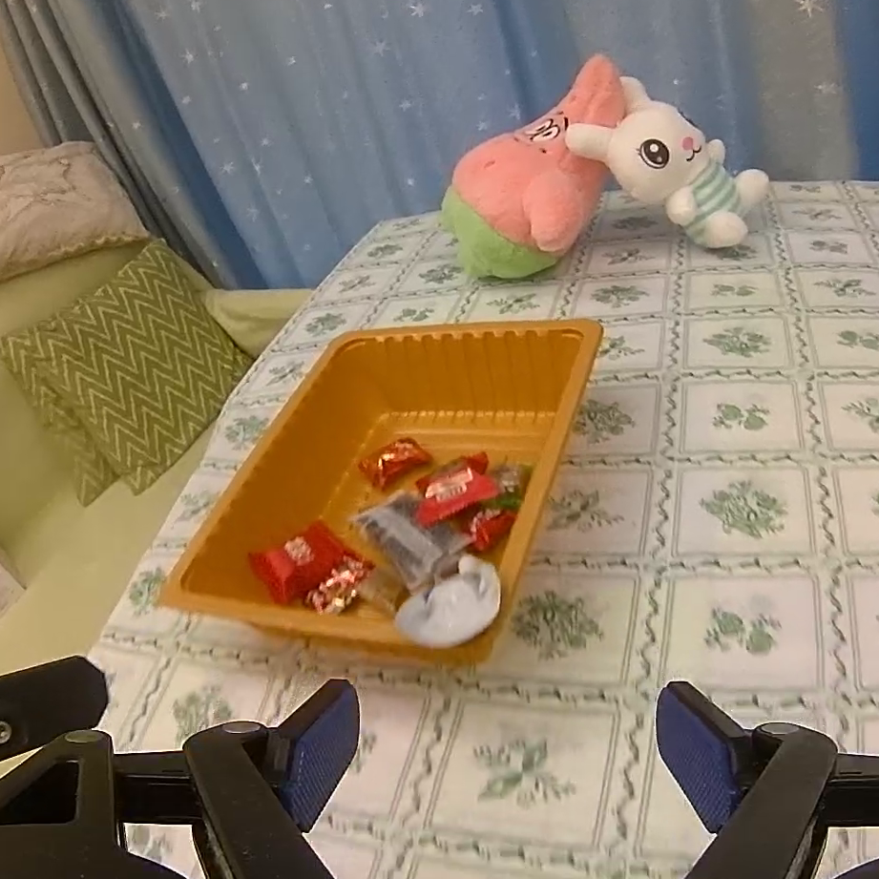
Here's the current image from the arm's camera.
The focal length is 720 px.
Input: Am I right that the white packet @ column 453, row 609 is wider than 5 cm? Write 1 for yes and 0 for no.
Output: 0
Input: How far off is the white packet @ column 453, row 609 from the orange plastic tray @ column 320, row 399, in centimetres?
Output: 26.6 cm
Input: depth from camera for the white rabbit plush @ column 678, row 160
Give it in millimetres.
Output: 589 mm
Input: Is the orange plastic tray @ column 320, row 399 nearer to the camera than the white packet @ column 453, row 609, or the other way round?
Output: the white packet
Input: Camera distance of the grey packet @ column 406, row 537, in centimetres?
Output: 42.8 cm
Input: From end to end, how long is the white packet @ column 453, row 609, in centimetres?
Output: 4.9 cm
